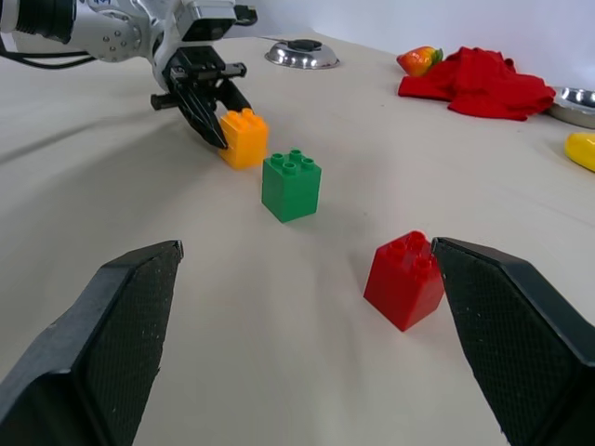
If a sheet were pulled sideways across the picture so it covered the green cube at pixel (292, 176) before the red cube at pixel (403, 288), which side would it come from, right or left?
left
If the photo were rotated a quarter turn counterclockwise, would the red cube at pixel (403, 288) end up nearer the bottom or top?
top
If you cropped rows off the bottom of the photo one at a time, which of the orange cube at pixel (244, 129) or the red cube at pixel (403, 288) would disappear first?
the red cube
Turn the image upside down: which of the orange cube at pixel (244, 129) or the red cube at pixel (403, 288) would now appear higher?
the red cube
